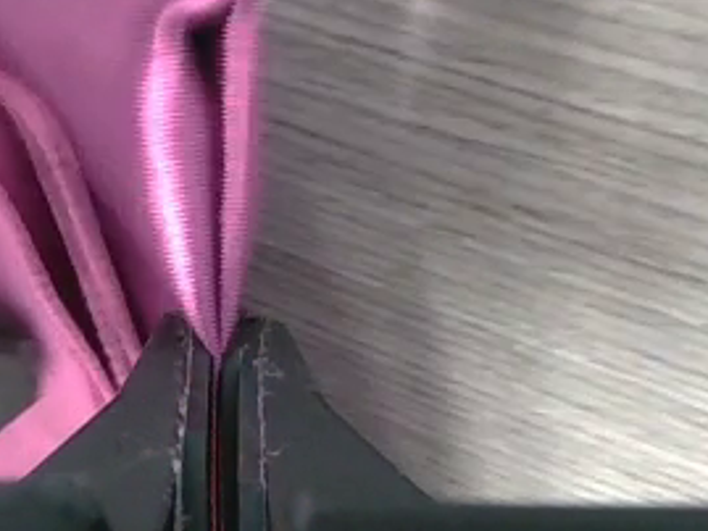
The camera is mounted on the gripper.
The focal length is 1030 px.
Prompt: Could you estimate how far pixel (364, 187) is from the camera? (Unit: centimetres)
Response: 17.2 centimetres

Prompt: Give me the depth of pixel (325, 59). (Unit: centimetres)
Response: 16.6 centimetres

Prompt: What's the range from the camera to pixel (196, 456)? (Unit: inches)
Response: 4.0 inches

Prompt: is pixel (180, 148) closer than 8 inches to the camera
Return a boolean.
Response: true

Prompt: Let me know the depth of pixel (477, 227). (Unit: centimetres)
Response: 16.8 centimetres

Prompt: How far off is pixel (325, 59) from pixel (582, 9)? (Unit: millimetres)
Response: 41 millimetres

